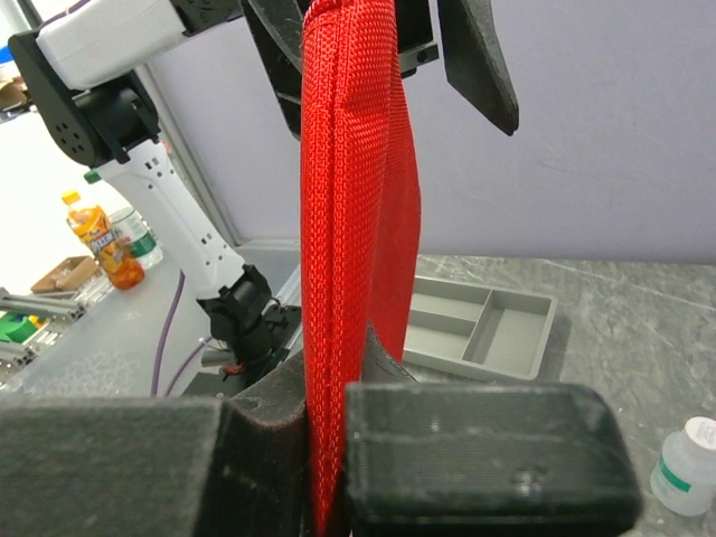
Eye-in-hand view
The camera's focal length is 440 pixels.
what is distance of point 231,288 to the camera

56.6 cm.

In this picture, how far from the camera is point 597,65?

52.6 cm.

Depth estimate for point 90,299, please.

89.1 cm.

Camera-to-point 37,206 range?

221.9 cm.

